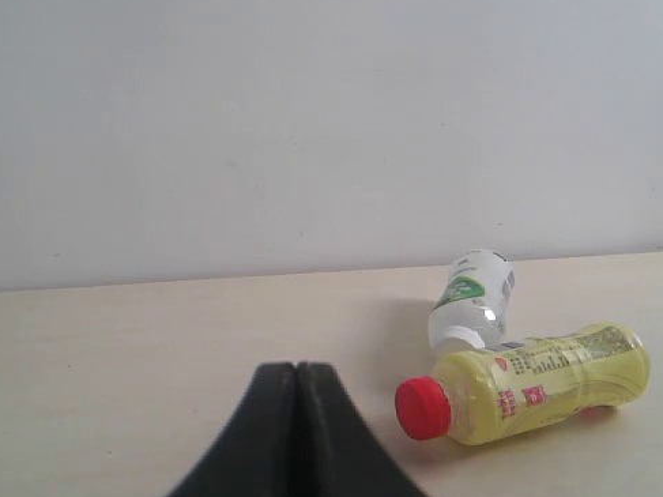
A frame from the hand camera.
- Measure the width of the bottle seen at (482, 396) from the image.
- Around 0.058 m, I'd say.
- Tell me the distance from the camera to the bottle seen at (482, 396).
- Maybe 0.443 m.
